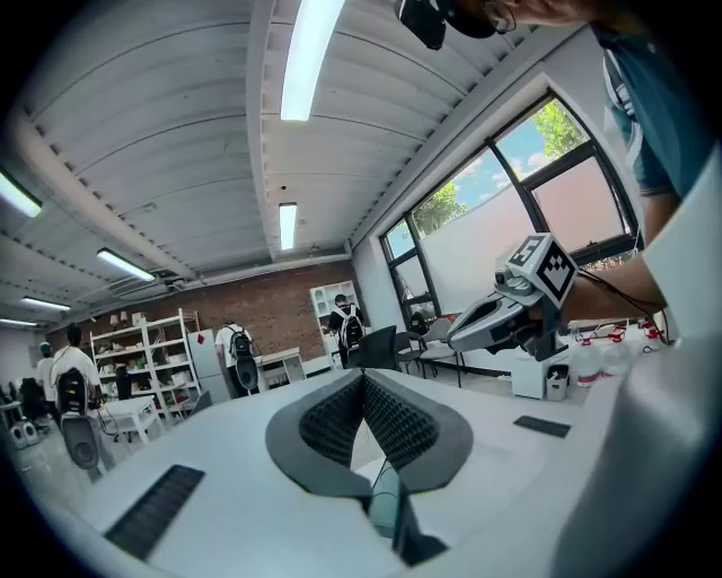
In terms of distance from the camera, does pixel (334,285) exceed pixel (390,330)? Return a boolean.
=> True
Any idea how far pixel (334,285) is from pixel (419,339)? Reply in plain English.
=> I'd say 8.2 feet.
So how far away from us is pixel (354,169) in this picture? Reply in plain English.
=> Its depth is about 6.9 feet.
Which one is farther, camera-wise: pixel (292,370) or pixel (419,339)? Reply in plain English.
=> The more distant is pixel (292,370).
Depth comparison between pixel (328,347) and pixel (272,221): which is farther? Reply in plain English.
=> Pixel (328,347) is further away.
